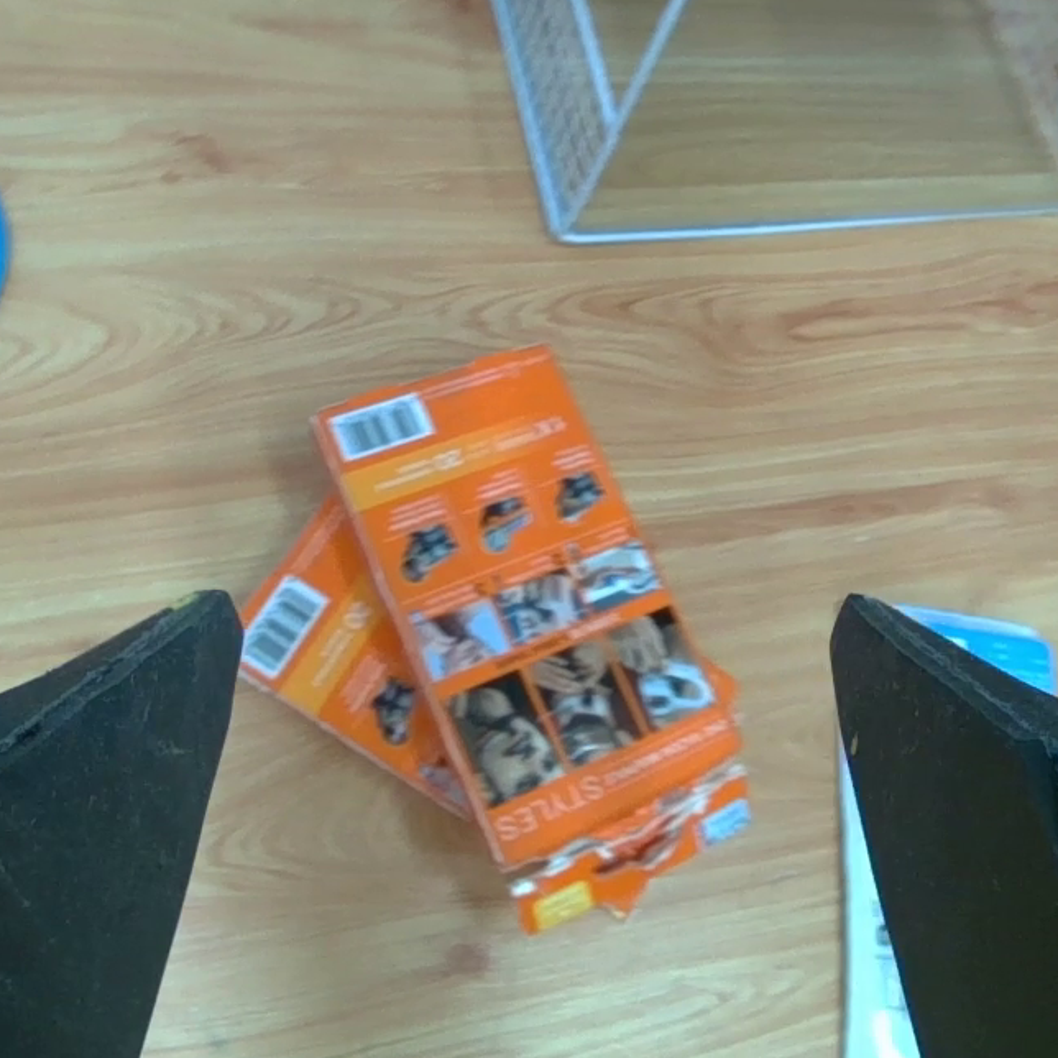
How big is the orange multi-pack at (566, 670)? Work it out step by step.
Physical span ≈ 19.9 cm
Edge pixels: (441, 374), (652, 874)
Span in the image = √((652 - 441)² + (874 - 374)²) = 543 px
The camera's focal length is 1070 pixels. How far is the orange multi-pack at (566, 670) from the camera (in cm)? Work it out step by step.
Depth = focal length · physical span / span in the image = 1070 · 19.9 / 543 = 39.2 cm
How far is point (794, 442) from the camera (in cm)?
49.8
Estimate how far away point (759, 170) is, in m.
0.546
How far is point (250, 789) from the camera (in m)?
0.388
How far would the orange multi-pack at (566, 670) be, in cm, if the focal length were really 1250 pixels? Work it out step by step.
Depth = focal length · physical span / span in the image = 1250 · 19.9 / 543 = 45.8 cm
